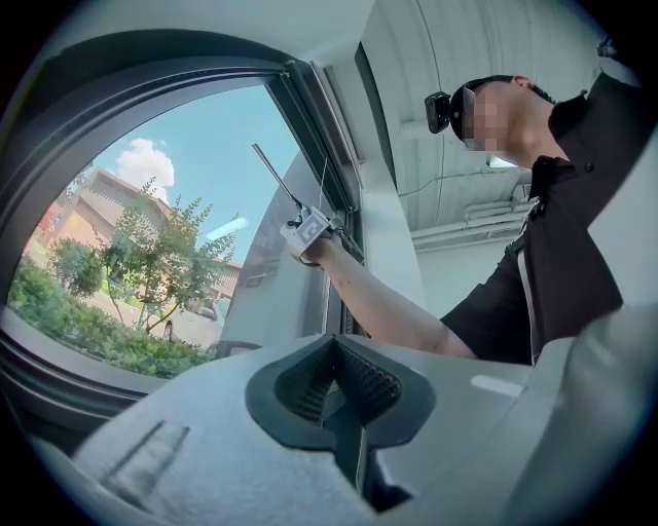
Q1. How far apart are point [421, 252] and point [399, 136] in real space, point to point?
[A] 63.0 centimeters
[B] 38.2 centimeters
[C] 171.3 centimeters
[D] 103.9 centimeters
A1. C

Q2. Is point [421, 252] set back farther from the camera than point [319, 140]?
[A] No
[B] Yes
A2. B

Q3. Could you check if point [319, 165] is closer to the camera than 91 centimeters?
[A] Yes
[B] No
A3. A

